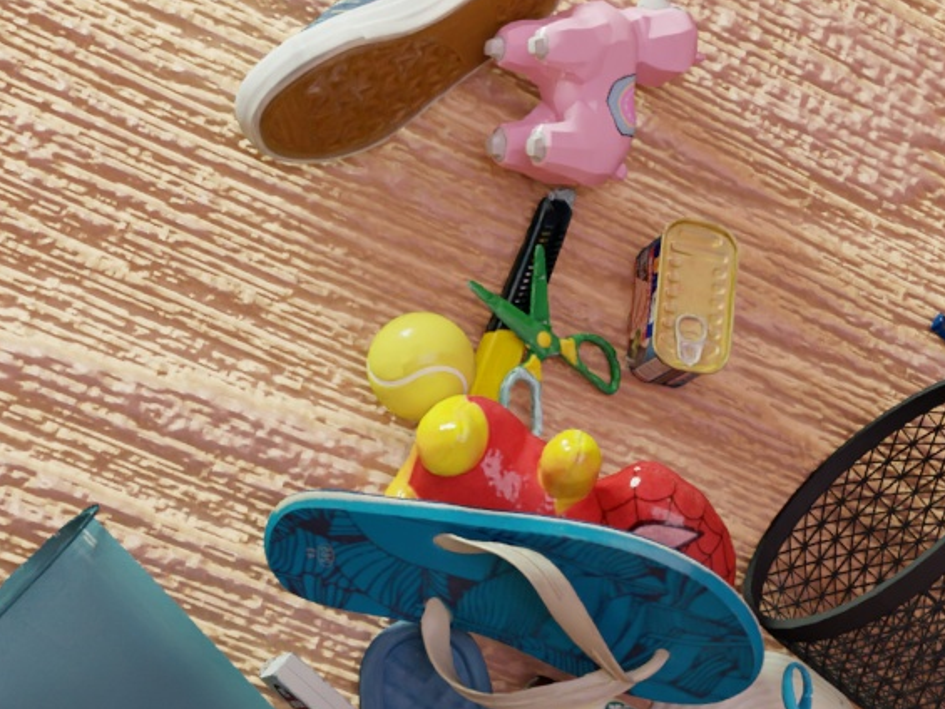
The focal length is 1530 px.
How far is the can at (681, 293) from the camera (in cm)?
98.5
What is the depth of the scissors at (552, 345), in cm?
96.0
